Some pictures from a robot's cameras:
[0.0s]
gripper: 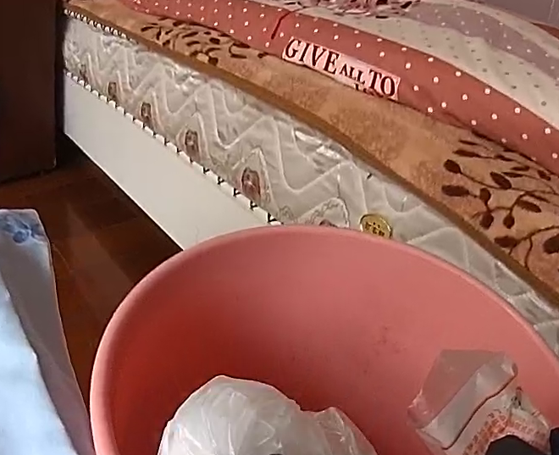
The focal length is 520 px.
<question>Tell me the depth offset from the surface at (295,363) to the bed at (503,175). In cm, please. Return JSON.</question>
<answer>{"value_cm": 18.3}</answer>
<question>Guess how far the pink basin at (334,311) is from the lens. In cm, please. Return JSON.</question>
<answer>{"value_cm": 31.1}</answer>
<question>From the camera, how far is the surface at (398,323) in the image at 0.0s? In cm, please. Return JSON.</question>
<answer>{"value_cm": 31.0}</answer>
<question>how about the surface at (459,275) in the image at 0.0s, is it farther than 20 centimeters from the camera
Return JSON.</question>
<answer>{"value": true}</answer>
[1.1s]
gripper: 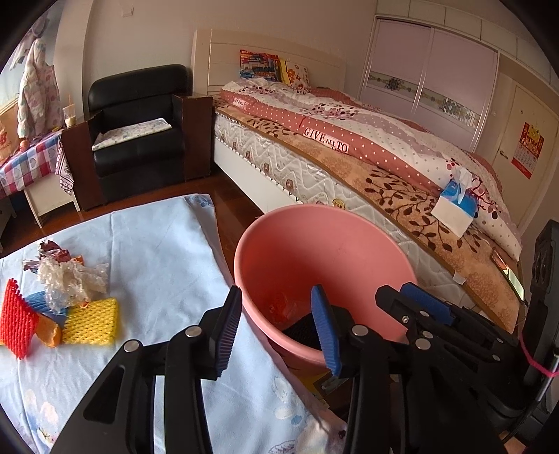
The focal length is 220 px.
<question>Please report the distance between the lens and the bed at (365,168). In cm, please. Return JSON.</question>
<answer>{"value_cm": 54.1}</answer>
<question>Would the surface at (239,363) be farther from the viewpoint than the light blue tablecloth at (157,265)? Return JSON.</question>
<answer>{"value": false}</answer>
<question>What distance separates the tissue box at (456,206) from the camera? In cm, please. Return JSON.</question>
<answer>{"value_cm": 34.8}</answer>
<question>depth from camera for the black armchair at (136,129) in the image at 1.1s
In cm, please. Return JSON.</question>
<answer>{"value_cm": 96.5}</answer>
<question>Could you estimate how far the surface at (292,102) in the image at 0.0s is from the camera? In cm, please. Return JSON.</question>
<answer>{"value_cm": 64.3}</answer>
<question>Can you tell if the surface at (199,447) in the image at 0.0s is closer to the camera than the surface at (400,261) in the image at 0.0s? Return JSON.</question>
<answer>{"value": true}</answer>
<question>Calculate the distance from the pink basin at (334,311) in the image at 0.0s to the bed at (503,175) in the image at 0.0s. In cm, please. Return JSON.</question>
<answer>{"value_cm": 29.7}</answer>
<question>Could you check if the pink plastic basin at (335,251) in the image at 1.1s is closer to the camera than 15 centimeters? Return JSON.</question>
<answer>{"value": false}</answer>
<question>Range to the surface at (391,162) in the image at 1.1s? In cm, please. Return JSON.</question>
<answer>{"value_cm": 50.0}</answer>
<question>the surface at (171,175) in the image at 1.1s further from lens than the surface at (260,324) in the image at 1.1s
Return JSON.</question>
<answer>{"value": true}</answer>
